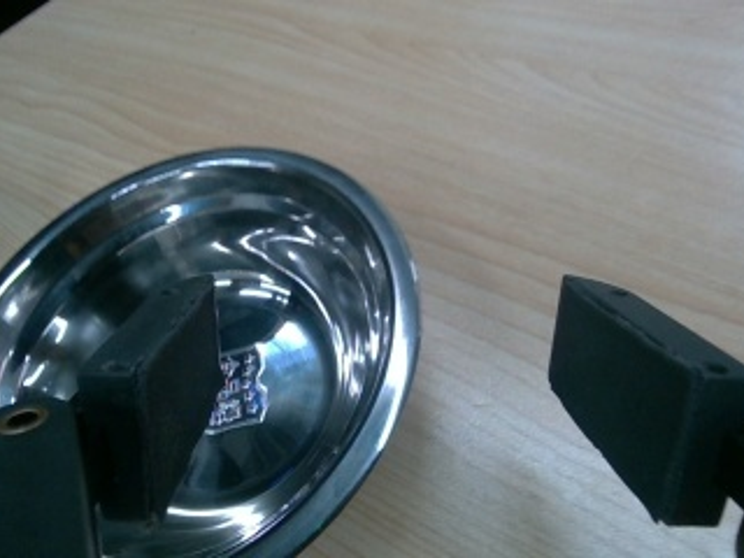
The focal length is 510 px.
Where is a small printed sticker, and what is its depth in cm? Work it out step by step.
Position in the image: (240, 401)
Opposite edges: (234, 427), (251, 348)
Apparent size = √((251 − 234)² + (427 − 348)²) = 81 px
Physical size ≈ 2.7 cm
Distance from the camera = focal length × physical size / apparent size = 510 × 2.7 / 81 = 17.0 cm
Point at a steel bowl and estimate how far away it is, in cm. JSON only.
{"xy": [249, 215], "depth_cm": 17.5}
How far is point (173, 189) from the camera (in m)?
0.176
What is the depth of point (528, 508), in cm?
13.3
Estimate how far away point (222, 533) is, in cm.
13.7
